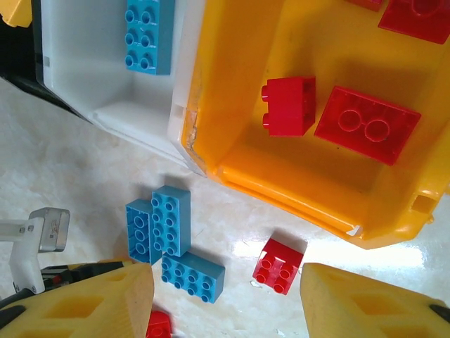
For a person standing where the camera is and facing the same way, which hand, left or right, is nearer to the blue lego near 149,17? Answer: left
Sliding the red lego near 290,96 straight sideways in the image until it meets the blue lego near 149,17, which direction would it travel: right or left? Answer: left
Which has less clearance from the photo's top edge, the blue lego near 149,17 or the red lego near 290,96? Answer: the blue lego
